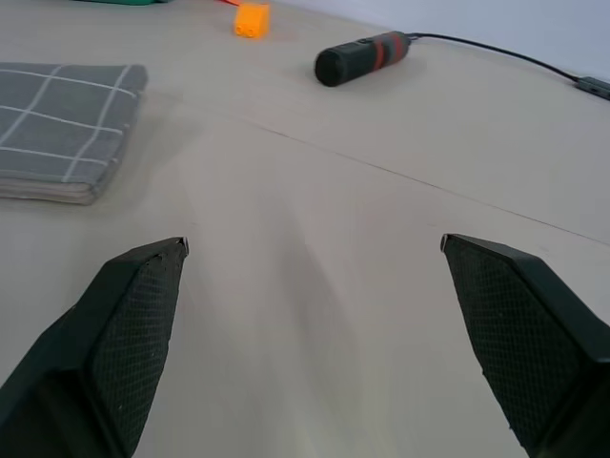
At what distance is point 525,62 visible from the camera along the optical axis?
0.525m

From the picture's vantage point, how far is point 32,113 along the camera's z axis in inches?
9.62

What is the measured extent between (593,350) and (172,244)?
0.285 ft

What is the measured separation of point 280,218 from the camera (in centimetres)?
23.0

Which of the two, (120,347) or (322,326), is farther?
(322,326)

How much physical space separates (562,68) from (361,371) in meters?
0.592

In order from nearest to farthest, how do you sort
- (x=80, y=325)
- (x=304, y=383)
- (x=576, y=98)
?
(x=80, y=325) → (x=304, y=383) → (x=576, y=98)

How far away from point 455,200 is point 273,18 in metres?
0.437

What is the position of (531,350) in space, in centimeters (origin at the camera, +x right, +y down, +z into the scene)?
(4.1, 2.2, 6.6)

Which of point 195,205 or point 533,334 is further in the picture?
point 195,205

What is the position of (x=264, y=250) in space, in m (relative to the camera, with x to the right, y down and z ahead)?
(-0.020, 0.012, 0.209)

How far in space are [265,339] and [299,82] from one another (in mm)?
304

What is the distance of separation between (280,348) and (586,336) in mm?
128

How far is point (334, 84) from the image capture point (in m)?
0.383

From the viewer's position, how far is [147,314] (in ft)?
0.245

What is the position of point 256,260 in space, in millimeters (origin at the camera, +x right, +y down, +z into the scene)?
(-23, 17, 203)

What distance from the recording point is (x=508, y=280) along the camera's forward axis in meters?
0.073

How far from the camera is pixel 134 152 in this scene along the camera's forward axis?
0.265 metres

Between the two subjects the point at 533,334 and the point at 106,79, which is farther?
the point at 106,79

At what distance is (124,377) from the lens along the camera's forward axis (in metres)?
0.064

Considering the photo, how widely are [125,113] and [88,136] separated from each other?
33 mm

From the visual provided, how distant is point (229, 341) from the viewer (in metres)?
0.166

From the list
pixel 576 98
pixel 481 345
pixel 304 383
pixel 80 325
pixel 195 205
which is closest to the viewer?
pixel 80 325
